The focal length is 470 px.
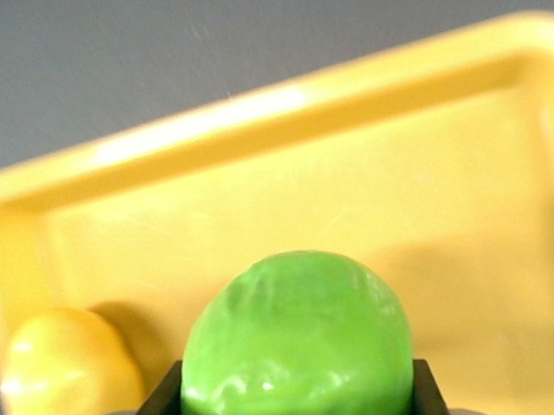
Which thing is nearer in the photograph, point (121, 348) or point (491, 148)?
point (491, 148)

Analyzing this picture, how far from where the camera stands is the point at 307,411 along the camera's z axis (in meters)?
0.113

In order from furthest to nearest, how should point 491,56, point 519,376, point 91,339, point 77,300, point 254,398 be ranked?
1. point 77,300
2. point 91,339
3. point 519,376
4. point 491,56
5. point 254,398

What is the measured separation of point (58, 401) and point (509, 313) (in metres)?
0.214

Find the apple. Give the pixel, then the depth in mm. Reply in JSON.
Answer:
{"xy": [295, 378], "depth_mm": 114}

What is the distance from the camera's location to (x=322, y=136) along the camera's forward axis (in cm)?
22.8

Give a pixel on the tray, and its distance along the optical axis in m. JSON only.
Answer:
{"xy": [476, 208], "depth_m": 0.210}

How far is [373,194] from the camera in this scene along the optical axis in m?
0.224

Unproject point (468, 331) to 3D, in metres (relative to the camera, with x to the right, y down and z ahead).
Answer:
(0.093, 0.060, 0.216)

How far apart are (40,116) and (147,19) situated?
0.083 metres

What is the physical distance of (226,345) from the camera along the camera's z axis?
12.3 cm

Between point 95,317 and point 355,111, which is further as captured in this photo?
point 95,317

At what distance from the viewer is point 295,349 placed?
0.118 meters

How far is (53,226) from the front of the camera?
0.278 meters

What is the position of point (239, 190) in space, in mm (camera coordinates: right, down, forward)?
(-19, -9, 243)

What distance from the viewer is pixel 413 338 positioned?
22.5 cm

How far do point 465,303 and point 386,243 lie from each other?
0.156ft

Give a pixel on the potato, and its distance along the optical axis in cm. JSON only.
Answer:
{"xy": [65, 370], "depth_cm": 22.4}

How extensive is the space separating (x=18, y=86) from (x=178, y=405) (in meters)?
0.222

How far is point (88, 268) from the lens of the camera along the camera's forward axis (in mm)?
273
